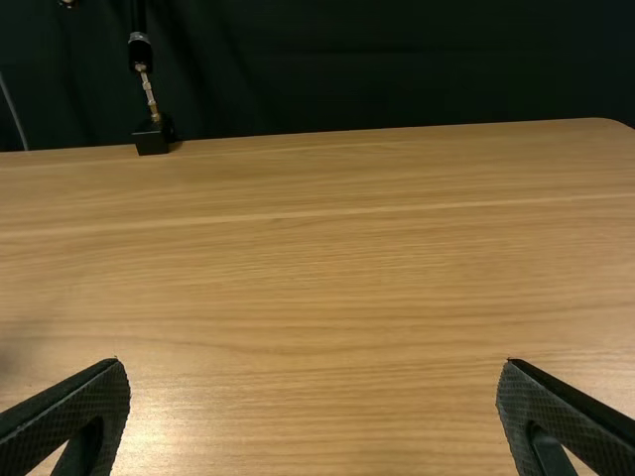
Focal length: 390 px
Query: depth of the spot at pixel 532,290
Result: 30.9 cm
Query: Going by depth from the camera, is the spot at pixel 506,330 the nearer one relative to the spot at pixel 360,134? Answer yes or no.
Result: yes
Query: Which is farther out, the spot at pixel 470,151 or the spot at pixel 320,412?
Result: the spot at pixel 470,151
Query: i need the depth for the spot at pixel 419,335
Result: 27.9 cm
